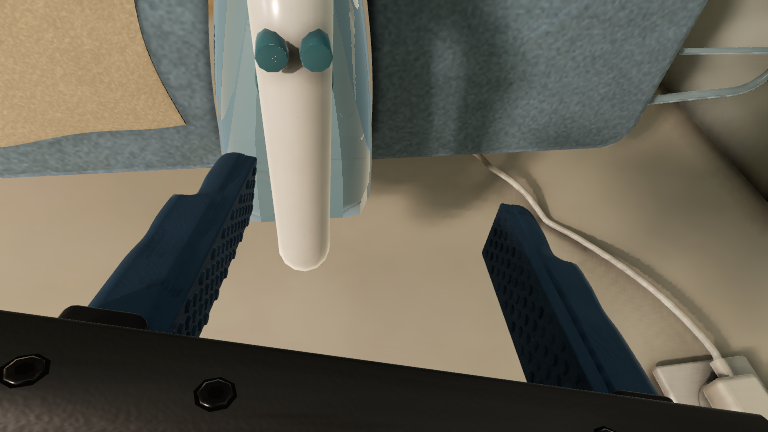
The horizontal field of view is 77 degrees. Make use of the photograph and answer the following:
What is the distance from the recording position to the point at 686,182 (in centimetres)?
55.6

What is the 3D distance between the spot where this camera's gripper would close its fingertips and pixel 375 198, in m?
0.349

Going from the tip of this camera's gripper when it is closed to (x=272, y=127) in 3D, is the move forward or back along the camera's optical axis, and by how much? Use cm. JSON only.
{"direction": "forward", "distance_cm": 5.3}

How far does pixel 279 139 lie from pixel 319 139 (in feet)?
0.056

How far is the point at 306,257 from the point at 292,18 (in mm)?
132

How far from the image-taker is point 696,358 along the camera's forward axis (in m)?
0.408

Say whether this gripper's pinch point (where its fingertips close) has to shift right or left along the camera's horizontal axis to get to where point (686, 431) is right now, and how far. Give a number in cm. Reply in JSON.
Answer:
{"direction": "right", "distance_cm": 4.5}

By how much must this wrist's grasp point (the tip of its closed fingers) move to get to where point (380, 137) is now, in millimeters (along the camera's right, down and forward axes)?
(0, -62, 247)

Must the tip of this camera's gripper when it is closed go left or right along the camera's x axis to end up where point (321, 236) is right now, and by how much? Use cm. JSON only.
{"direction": "left", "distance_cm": 3.1}

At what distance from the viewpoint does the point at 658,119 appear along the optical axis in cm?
63.4

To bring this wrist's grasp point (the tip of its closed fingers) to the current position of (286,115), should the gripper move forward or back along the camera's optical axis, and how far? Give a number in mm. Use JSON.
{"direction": "forward", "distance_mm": 46}

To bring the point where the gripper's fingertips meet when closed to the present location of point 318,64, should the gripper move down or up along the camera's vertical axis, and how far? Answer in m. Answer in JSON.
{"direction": "up", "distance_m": 0.053}

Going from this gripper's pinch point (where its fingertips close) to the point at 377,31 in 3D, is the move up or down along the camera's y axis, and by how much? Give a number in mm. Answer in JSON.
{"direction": "up", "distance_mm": 122}

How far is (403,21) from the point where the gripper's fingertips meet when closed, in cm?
21.6

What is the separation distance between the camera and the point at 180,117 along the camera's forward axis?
354 millimetres

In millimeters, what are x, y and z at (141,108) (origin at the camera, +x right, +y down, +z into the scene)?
(-172, -76, 343)

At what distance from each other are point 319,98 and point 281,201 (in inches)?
2.42

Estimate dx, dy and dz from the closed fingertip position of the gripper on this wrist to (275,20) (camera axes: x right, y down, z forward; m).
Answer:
(-0.036, -0.067, 0.020)

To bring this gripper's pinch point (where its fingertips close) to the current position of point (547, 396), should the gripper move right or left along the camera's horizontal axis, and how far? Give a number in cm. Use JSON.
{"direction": "right", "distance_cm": 2.5}

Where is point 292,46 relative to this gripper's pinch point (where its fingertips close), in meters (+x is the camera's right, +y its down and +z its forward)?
(-0.031, -0.059, 0.025)
